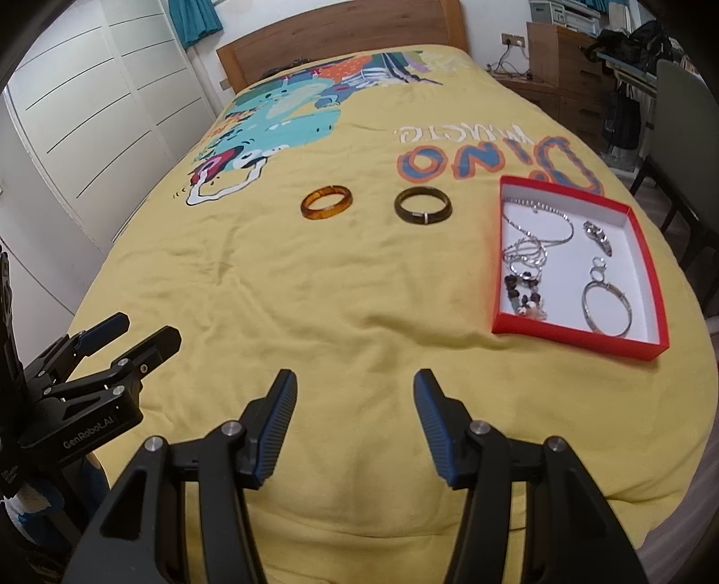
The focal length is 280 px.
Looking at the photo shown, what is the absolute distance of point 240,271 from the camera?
0.354 m

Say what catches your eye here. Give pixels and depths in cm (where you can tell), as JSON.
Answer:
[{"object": "yellow bedspread", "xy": [342, 292], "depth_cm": 28.8}, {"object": "bead bracelet", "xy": [524, 292]}, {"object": "red tray", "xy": [503, 279]}, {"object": "dark bangle", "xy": [423, 205]}, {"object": "amber bangle", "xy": [327, 203]}, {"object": "silver bangle", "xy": [607, 310]}]

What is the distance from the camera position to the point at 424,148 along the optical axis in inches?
16.45

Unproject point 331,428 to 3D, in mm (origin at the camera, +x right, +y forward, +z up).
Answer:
(-19, 211, -104)

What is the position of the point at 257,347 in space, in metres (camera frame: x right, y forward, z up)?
(-0.103, 0.277, -0.048)

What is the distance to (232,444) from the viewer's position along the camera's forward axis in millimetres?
68

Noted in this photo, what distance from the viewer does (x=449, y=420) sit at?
0.082 metres

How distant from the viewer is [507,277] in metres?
0.251

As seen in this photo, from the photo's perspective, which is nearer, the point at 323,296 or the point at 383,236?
the point at 323,296

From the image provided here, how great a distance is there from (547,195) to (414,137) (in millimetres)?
287

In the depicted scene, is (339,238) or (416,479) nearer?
(416,479)

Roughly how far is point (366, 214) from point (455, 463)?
12.89 inches

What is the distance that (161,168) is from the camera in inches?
45.68

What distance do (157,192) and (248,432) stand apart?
109.2 cm

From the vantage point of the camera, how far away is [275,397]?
0.095m

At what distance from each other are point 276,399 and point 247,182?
0.538m

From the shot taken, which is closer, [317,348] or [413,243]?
[317,348]

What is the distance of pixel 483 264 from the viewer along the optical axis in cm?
26.8
